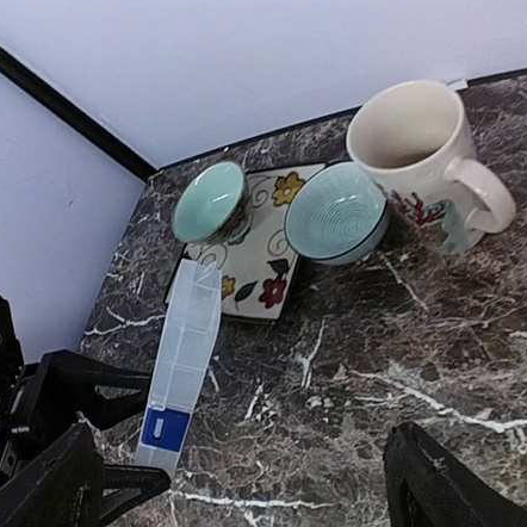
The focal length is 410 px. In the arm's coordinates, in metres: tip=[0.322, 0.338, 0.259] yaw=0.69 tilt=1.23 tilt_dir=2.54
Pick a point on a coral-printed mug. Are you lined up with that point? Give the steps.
Coral-printed mug: at (409, 136)
Spot straight below the gripper: (446, 477)
Offset right in the image ~ 0.060 m (as if seen from straight overhead; perspective puts the point's pixel left of the landing spot)
Offset up in the image ~ 0.246 m
Image right, in the arm's axes = (cos(yaw), sin(yaw)) = (cos(0.69), sin(0.69)) = (0.771, 0.637)
Image up, in the arm's axes = (-sin(yaw), cos(yaw)) = (-0.637, 0.771)
Move = offset right * image right + offset up * image up = 0.060 * (0.771, 0.637) + 0.246 * (-0.637, 0.771) = (-0.110, 0.228) m
Goal = tip + move = (0.322, 0.338) + (-0.110, 0.228) = (0.212, 0.566) m
Length of the move = sqrt((-0.110)**2 + 0.228**2) = 0.253 m
Lined up (within 0.02 m)? 0.253 >= 0.02, so no
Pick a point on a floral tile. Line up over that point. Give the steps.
Floral tile: at (258, 265)
Spot straight below the gripper: (446, 477)
Offset right in the image ~ -0.160 m
Offset up in the image ~ 0.266 m
Image right, in the arm's axes = (cos(yaw), sin(yaw)) = (cos(0.69), sin(0.69)) = (0.771, 0.637)
Image up, in the arm's axes = (-sin(yaw), cos(yaw)) = (-0.637, 0.771)
Move = offset right * image right + offset up * image up = -0.160 * (0.771, 0.637) + 0.266 * (-0.637, 0.771) = (-0.293, 0.103) m
Goal = tip + move = (0.322, 0.338) + (-0.293, 0.103) = (0.029, 0.441) m
Length of the move = sqrt((-0.293)**2 + 0.103**2) = 0.311 m
Already lined up (within 0.02 m)? 0.311 >= 0.02, so no
